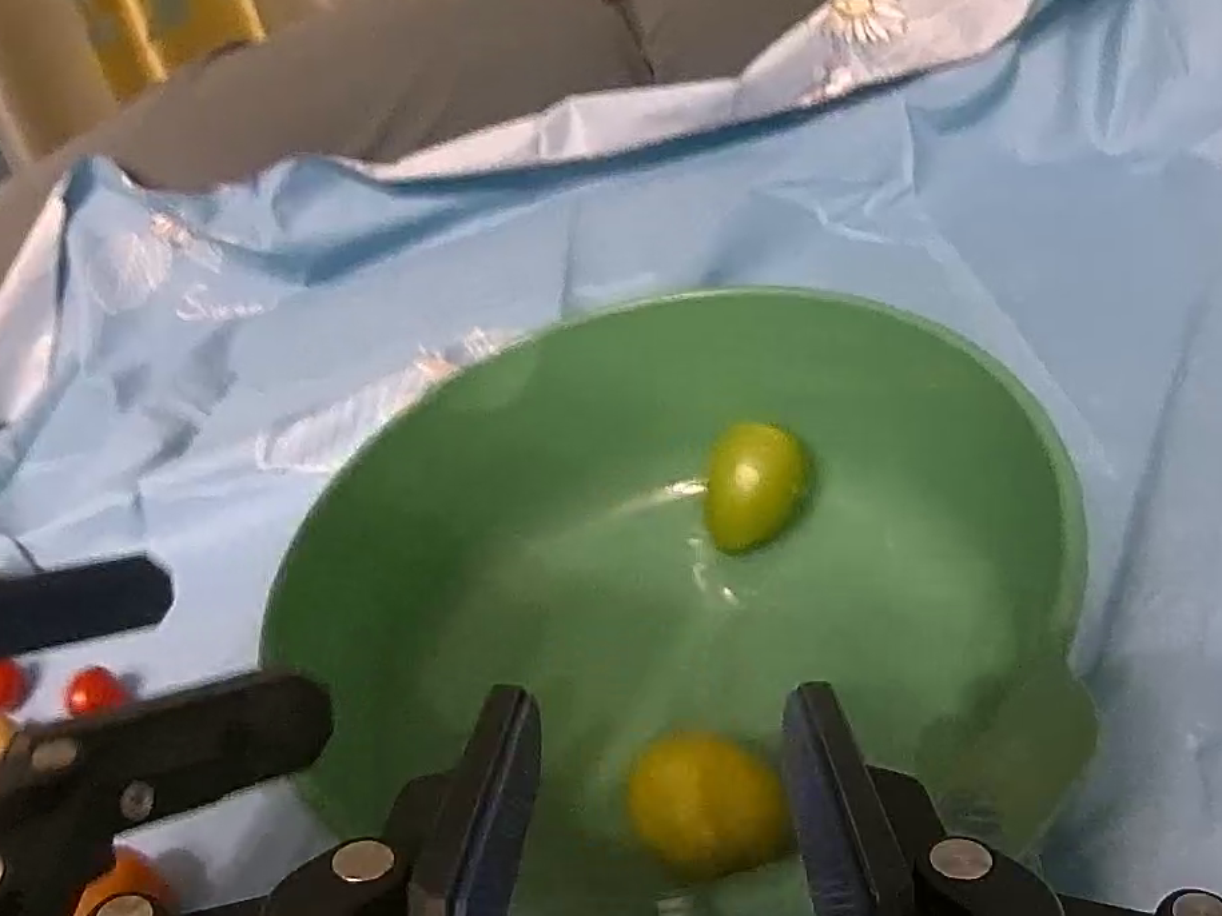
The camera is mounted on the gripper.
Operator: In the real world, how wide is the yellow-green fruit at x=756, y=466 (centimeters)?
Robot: 3.2 cm.
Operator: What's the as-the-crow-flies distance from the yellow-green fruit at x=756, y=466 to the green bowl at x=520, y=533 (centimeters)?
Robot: 8.9 cm.
